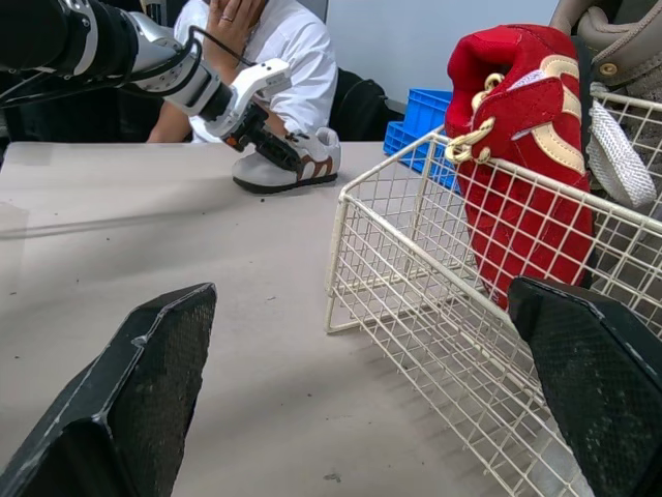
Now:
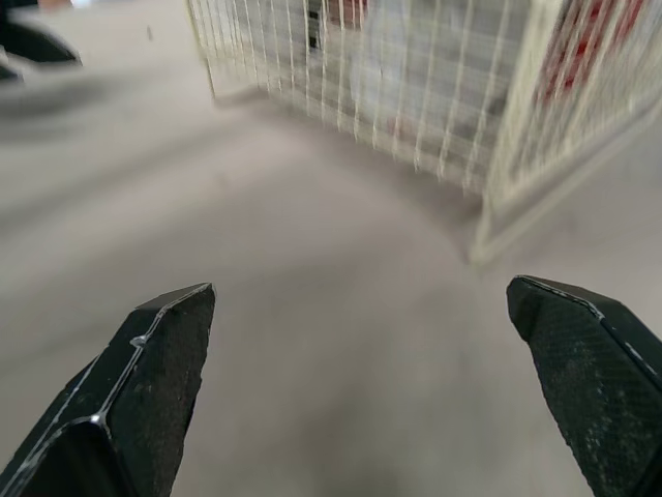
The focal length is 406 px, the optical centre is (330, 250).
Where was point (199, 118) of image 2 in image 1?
[304, 341]
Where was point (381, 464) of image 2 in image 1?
out of view
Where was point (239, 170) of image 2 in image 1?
[348, 453]
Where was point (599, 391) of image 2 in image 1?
on the gripper
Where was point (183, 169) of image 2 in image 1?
[285, 431]
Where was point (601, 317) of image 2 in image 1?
on the gripper
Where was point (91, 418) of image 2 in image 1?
on the gripper
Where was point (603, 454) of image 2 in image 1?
on the gripper
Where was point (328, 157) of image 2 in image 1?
[450, 462]
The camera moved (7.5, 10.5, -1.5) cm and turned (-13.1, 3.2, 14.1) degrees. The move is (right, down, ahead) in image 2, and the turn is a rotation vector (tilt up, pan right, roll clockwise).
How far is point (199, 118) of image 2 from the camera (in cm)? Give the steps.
Match in image 1: (304, 341)
Lens distortion: small
Corrected for the turn = (304, 341) rotated by (13.1, -3.2, -14.1) degrees = (293, 254)
Parallax in y = 254 − 118 = 136 px
Pixels from centre = 254 − 250 = 4 px
Depth = (focal length × move down − pixels from centre × move ahead) ÷ parallax = (406 × 10.5 − 4 × (-1.5)) ÷ 136 = (4263 − (-6)) ÷ 136 = 4269 ÷ 136 = 31.4 cm
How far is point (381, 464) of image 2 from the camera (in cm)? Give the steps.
Match in image 1: out of view, so can't triangulate
Depth ≈ 11.6 cm
